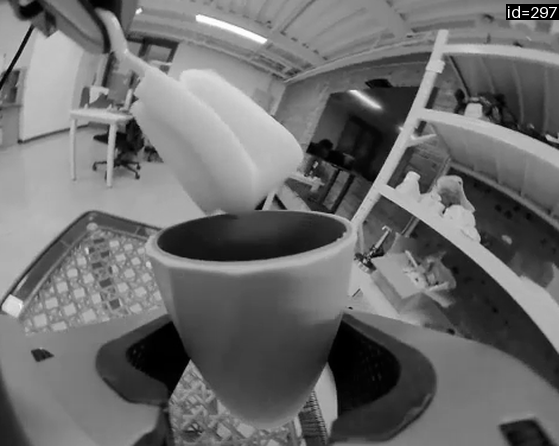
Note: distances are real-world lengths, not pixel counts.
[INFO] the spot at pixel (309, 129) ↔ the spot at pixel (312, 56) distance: 1.58 m
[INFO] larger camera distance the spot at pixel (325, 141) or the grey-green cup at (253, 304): the spot at pixel (325, 141)
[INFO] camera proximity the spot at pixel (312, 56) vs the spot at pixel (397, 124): the spot at pixel (397, 124)
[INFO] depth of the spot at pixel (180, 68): 3.02 m
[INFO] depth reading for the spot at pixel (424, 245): 1.08 m
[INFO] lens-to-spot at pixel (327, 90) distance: 2.45 m
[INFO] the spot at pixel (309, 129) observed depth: 2.70 m
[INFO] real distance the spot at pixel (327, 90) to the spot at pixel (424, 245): 2.64 m
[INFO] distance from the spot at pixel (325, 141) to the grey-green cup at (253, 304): 1.79 m
